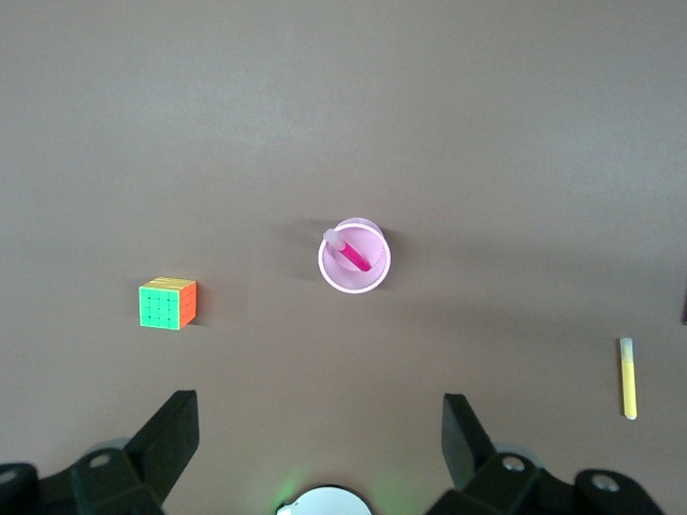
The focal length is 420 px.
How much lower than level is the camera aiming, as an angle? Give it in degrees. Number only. 78
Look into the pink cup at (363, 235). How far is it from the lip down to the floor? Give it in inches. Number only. 3.3
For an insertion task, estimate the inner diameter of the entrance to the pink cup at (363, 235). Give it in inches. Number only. 3.3
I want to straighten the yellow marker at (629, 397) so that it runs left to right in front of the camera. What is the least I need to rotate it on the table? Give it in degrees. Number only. 81
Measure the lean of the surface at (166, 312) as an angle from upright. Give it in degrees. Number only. 90
